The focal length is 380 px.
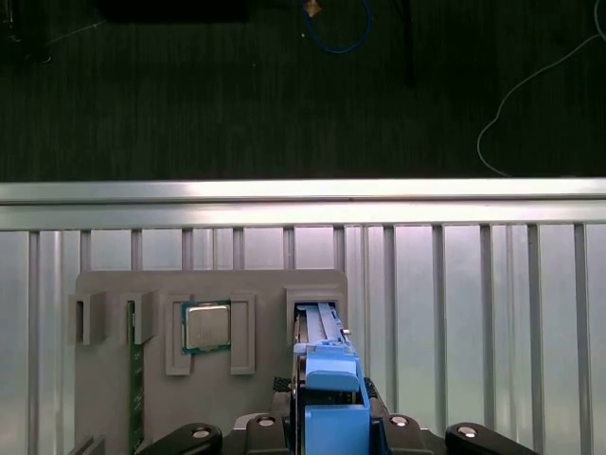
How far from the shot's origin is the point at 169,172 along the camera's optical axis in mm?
1069

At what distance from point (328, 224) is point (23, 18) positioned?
1292mm

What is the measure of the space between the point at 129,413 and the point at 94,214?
0.15 meters

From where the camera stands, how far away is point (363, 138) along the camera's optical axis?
3.621 feet

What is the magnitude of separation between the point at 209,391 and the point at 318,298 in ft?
0.36

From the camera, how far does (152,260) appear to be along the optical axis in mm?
290

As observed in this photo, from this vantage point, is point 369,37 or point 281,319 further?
point 369,37

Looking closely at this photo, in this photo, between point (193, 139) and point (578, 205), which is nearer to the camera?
point (578, 205)

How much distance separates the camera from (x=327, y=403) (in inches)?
4.96

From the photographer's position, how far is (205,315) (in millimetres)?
272

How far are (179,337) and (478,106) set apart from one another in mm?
1159

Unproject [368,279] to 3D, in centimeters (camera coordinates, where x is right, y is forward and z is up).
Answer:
(5.2, 29.7, -3.7)

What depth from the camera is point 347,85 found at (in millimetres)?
1110

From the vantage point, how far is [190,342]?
0.27 m

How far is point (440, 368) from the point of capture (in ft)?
0.97

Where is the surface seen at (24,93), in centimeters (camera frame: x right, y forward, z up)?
(-80.6, 106.9, 40.0)

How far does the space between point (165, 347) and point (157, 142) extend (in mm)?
919

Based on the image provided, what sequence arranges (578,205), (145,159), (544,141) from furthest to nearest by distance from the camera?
(544,141) → (145,159) → (578,205)

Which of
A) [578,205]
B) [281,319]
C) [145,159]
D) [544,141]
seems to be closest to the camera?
[281,319]

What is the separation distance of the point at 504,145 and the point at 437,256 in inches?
39.86

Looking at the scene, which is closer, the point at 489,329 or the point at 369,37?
the point at 489,329

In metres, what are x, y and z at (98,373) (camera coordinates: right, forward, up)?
(-0.154, 0.279, -0.106)

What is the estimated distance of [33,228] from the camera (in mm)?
287
